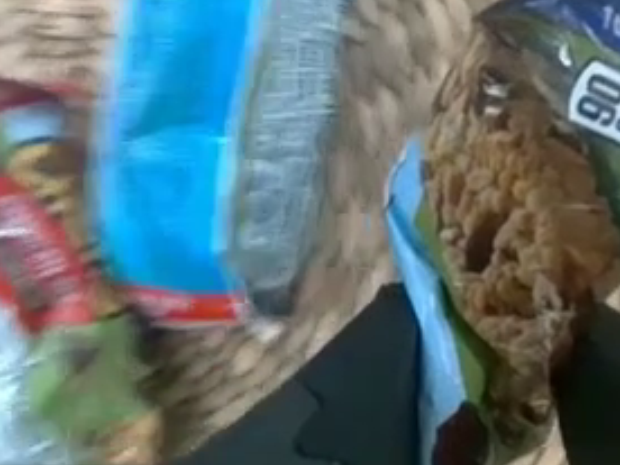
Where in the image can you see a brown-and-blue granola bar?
(549, 228)

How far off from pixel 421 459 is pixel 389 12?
7.7 centimetres

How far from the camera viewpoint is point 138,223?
0.387ft

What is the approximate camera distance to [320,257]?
13.5cm

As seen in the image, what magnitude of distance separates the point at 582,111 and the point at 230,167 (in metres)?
0.060

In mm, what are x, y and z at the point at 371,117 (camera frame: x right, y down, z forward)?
(11, -21, 130)

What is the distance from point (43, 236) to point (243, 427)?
0.219ft

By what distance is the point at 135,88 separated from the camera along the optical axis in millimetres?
111

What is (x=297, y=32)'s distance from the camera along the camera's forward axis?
11.4cm

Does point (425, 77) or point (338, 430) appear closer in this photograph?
point (338, 430)

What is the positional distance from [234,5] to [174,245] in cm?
3.8

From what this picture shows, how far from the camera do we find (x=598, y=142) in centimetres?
6.9

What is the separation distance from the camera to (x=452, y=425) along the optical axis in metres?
0.079

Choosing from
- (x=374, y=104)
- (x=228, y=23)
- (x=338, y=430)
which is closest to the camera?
(x=338, y=430)

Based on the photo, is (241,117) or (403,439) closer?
(403,439)

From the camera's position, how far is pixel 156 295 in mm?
123

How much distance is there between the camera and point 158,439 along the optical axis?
0.143 meters

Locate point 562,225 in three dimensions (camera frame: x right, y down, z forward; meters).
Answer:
(0.026, -0.001, 0.071)
